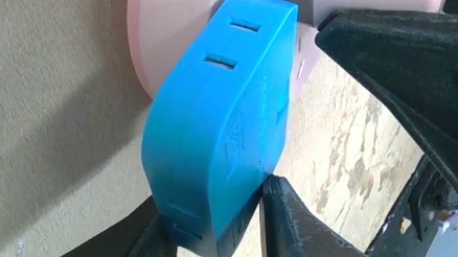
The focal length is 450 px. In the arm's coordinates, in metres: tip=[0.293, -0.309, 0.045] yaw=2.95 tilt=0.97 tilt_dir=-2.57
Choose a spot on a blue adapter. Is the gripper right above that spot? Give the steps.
Blue adapter: at (213, 143)
Spot straight below the gripper: (154, 156)
Offset right in the image: about -0.041 m (measured parallel to the ground, though from here the point appears right of the landing spot)
Offset up in the image: about 0.032 m
Image right, in the arm's axes = (cos(yaw), sin(yaw)) = (cos(2.95), sin(2.95)) = (-0.982, 0.190)
Image up, in the arm's axes = (-sin(yaw), cos(yaw)) = (-0.190, -0.982)
Move = offset right * image right + offset up * image up = -0.041 * (-0.982, 0.190) + 0.032 * (-0.190, -0.982) = (0.034, -0.039) m
Target = tip + move = (0.293, -0.309) + (0.034, -0.039) = (0.327, -0.348) m
Length of the move = sqrt(0.034^2 + (-0.039)^2) = 0.052 m
Lined up (within 0.02 m)? 0.052 >= 0.02, so no
